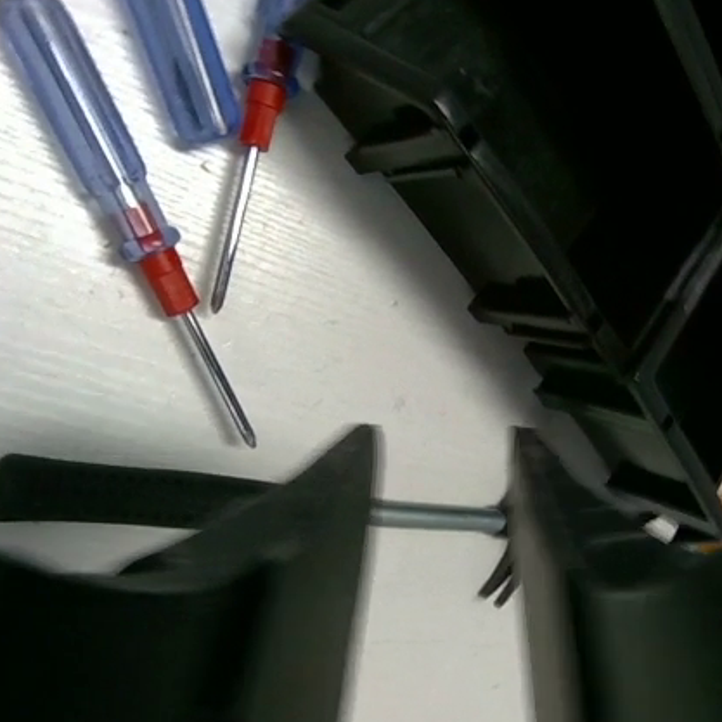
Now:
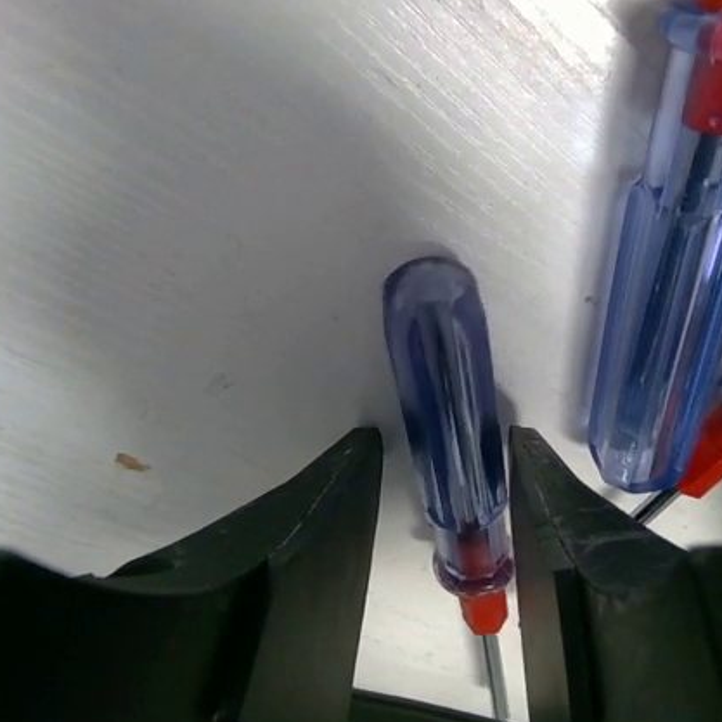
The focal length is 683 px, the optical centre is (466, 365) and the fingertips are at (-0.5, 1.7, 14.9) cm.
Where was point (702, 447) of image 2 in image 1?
[248, 114]
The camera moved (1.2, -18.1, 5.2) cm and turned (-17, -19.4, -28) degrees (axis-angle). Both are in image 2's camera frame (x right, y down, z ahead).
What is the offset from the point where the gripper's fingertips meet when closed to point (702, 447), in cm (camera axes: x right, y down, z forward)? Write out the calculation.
Match in image 1: (248, 114)
Lens distortion: small
Corrected for the turn = (248, 114) rotated by (17, 19.4, 28) degrees = (682, -170)
Shift in y = -170 - 447 = -617 px
Pixels from centre = -170 - 365 = -535 px
Depth = (focal length × move down - pixels from centre × move ahead) / shift = (683 × (-18.1) - (-535) × 5.2) / (-617) = (-12362.3 - (-2782)) / (-617) = -9580.3 / (-617) = 15.5 cm
Right of the camera = (x - centre x) × depth / focal length = (702 - 466) × 15.5 / 683 = 5.4 cm
Down from the camera = (y - centre y) × depth / focal length = (447 - 365) × 15.5 / 683 = 1.9 cm
Offset = (right, down, depth) - fingertips = (5.4, 1.9, 15.5) - (-0.5, 1.7, 14.9) = (5.9, 0.2, 0.6) cm
Between the fingers? no
